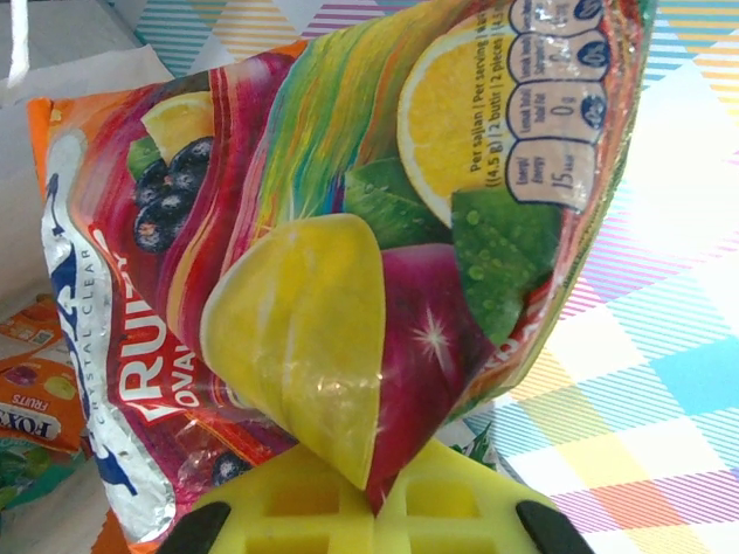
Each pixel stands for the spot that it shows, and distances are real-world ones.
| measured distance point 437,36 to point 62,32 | 23.4 inches |
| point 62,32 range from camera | 19.6 inches |
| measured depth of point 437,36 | 3.1 inches |
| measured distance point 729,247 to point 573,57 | 18.8 inches |
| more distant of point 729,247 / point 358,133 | point 729,247 |
